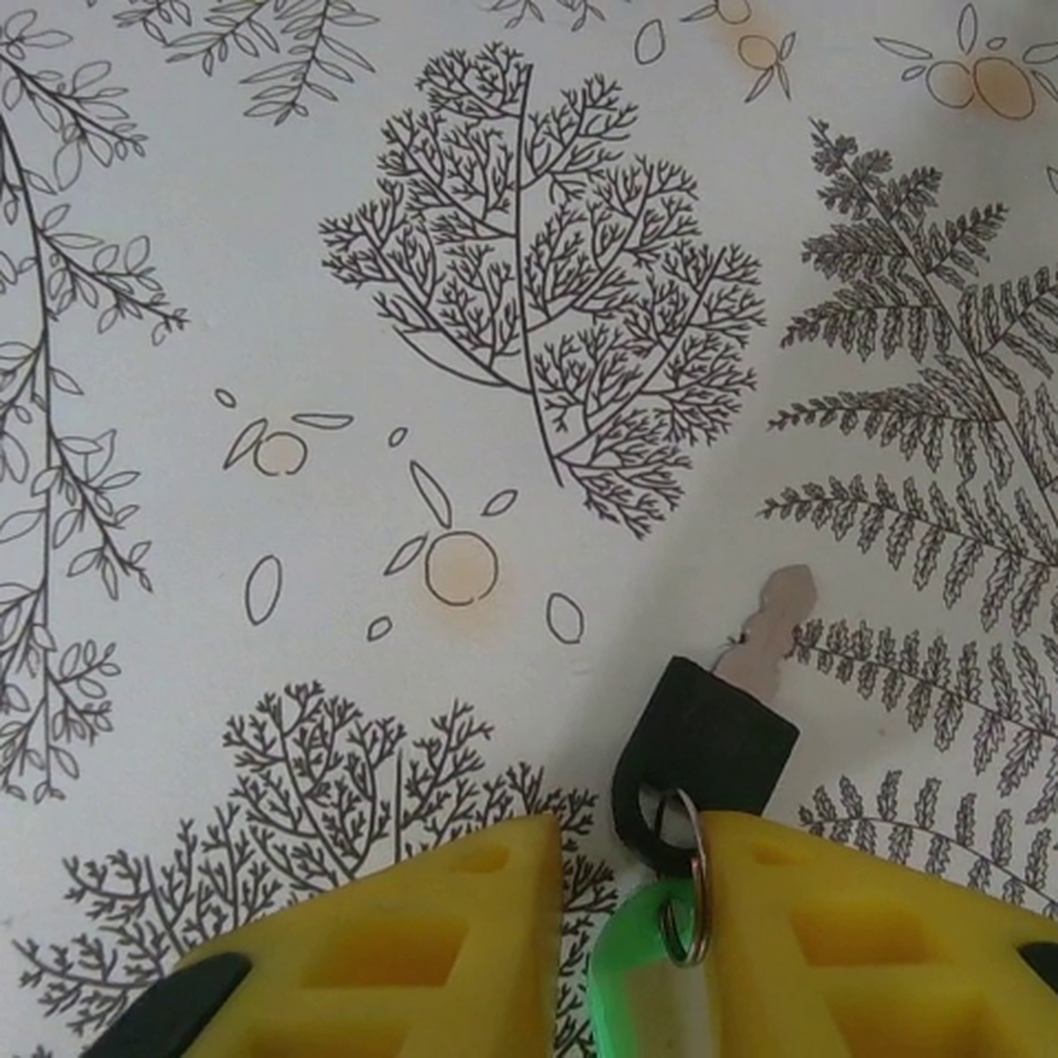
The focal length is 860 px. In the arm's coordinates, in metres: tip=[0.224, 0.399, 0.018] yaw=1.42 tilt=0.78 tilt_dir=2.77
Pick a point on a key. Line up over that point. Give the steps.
Key: pixel (710, 739)
Going straight down, the gripper lands at: (626, 855)
Error right in the picture: about 0.010 m
Error up in the picture: about 0.013 m
Picture right, in the arm's axes = (cos(yaw), sin(yaw)) = (cos(1.42), sin(1.42)) = (0.150, 0.989)
Picture up, in the arm's axes = (-sin(yaw), cos(yaw)) = (-0.989, 0.150)
Move = error right * picture right + error up * picture up = 0.010 * (0.150, 0.989) + 0.013 * (-0.989, 0.150) = (-0.011, 0.012) m
Target = tip + move = (0.224, 0.399) + (-0.011, 0.012) = (0.213, 0.411) m
Length of the move = sqrt((-0.011)^2 + 0.012^2) = 0.016 m
Lined up before moving (within 0.02 m)? 0.016 < 0.02, so yes
